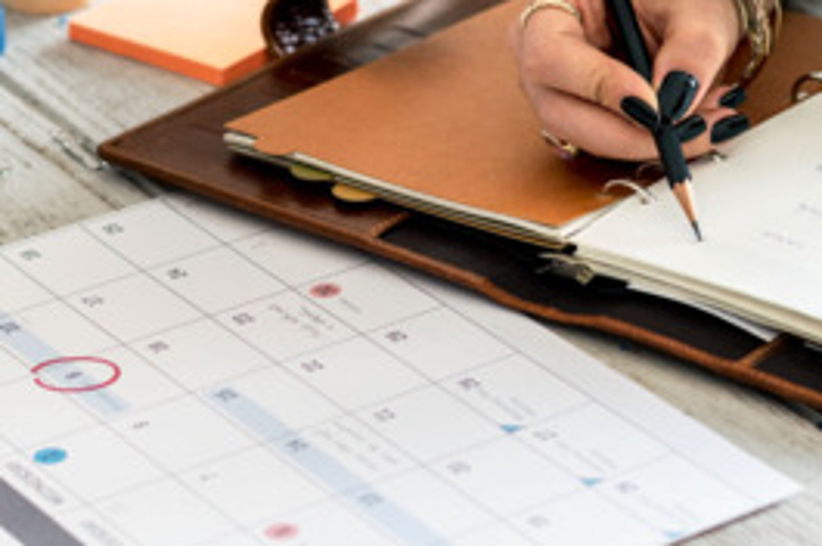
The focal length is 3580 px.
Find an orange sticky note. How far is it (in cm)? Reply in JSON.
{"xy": [190, 17], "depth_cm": 127.1}
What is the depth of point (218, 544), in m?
1.010
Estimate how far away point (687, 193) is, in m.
1.114
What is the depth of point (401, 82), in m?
1.203
